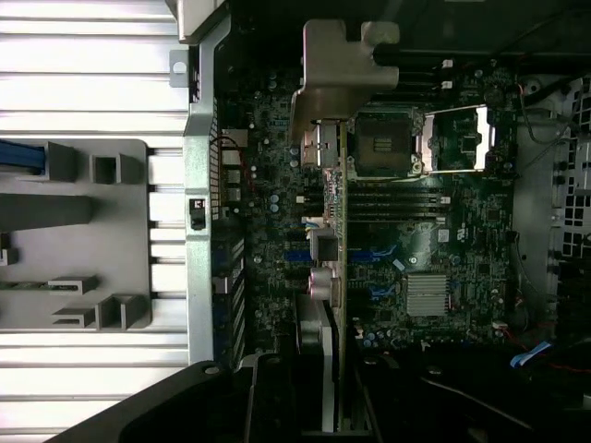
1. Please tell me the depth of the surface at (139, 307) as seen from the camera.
Looks like 15 inches.
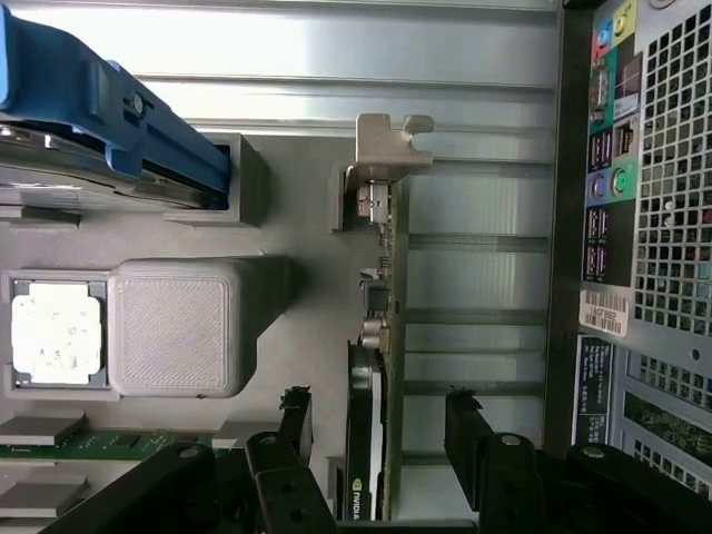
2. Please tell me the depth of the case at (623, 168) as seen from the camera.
Looks like 7 inches.
